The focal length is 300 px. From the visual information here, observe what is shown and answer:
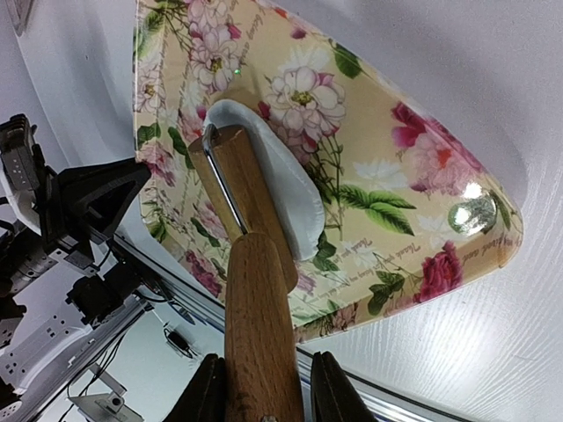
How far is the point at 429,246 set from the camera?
12.7cm

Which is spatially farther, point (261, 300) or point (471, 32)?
point (261, 300)

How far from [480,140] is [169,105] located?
17.4 centimetres

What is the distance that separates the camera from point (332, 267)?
0.596 ft

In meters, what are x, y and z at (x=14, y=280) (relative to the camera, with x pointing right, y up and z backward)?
(-0.251, -0.067, -0.212)

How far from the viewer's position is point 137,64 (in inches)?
6.52

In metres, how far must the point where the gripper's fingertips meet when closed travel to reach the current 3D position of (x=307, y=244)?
0.076

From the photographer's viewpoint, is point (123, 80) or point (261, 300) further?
point (123, 80)

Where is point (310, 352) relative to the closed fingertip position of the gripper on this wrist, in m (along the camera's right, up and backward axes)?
(0.036, -0.101, -0.209)

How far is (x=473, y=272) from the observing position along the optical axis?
110 mm

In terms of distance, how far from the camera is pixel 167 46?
148mm

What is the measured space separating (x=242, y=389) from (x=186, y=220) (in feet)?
0.688

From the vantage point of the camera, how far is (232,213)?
0.138 meters

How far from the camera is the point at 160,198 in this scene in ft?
0.929

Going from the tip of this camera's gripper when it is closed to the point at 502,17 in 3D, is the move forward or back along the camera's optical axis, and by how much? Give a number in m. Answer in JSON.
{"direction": "back", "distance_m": 0.035}

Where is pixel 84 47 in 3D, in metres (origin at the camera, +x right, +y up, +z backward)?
(-0.167, 0.144, -0.203)

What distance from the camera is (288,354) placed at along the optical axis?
0.088 metres

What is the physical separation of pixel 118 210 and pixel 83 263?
0.192 ft

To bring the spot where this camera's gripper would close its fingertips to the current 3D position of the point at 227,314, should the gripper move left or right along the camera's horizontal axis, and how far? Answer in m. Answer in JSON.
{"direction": "left", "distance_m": 0.019}

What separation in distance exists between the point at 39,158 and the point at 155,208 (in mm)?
134

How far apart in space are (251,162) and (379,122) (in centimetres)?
6.0

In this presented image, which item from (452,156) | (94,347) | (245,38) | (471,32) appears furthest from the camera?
(94,347)

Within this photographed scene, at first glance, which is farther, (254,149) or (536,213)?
(254,149)

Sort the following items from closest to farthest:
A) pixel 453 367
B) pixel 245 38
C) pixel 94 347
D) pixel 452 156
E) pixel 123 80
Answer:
pixel 452 156
pixel 245 38
pixel 453 367
pixel 123 80
pixel 94 347

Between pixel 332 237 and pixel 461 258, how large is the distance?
0.229 ft

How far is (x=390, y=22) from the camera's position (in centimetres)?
8.3

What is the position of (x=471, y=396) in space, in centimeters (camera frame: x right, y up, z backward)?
(16.3, -15.4, -18.3)
